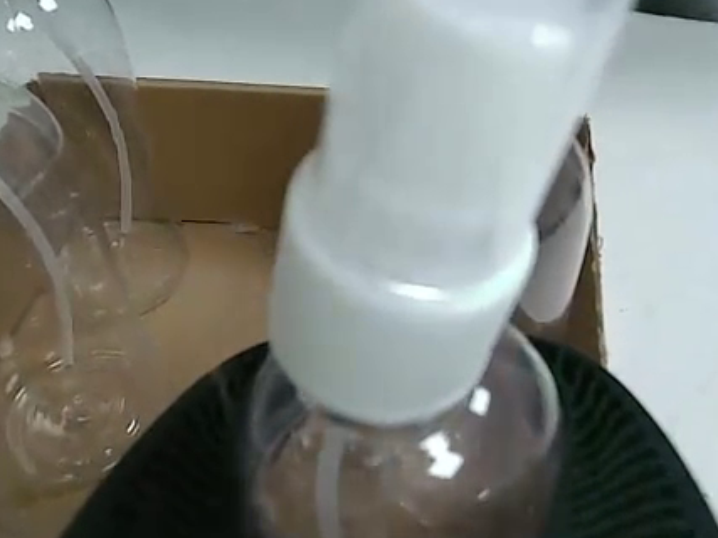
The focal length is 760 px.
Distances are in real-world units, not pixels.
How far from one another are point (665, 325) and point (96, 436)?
0.17 m

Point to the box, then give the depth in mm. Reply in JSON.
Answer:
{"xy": [211, 147], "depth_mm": 234}

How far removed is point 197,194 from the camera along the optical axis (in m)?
0.25

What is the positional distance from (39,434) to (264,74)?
7.53 inches

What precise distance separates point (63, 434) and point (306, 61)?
0.20 m

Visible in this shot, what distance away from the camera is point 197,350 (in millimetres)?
225

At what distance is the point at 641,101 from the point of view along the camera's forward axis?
0.31m

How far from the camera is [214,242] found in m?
0.26

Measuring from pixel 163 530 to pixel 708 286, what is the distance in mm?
202

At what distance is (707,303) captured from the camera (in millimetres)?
235

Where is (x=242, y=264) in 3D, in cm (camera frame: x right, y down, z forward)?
(-3.7, -0.1, 24.8)

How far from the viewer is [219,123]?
0.23 m

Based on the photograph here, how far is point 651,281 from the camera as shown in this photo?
0.795 ft

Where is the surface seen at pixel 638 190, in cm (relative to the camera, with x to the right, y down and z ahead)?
(10.4, -2.9, 27.6)

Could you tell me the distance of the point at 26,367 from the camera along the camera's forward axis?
8.49 inches

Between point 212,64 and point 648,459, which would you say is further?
point 212,64

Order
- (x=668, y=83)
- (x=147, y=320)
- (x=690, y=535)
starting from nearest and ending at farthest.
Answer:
(x=690, y=535) < (x=147, y=320) < (x=668, y=83)

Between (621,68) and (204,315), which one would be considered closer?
(204,315)
